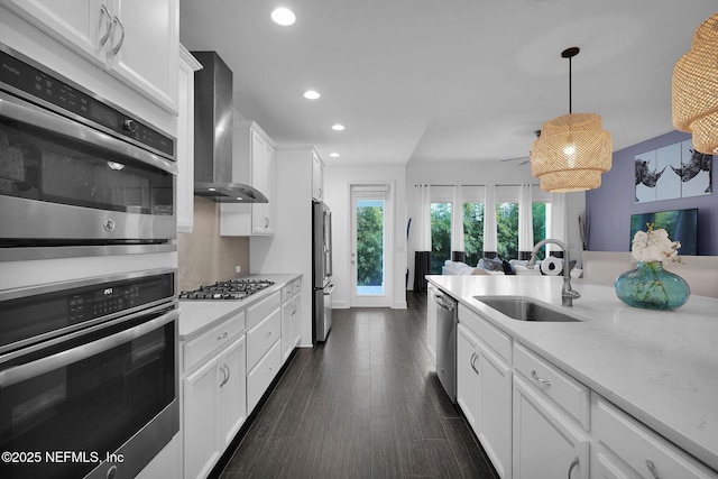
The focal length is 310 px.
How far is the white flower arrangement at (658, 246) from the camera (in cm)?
153.3
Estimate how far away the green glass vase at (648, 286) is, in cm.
156.9
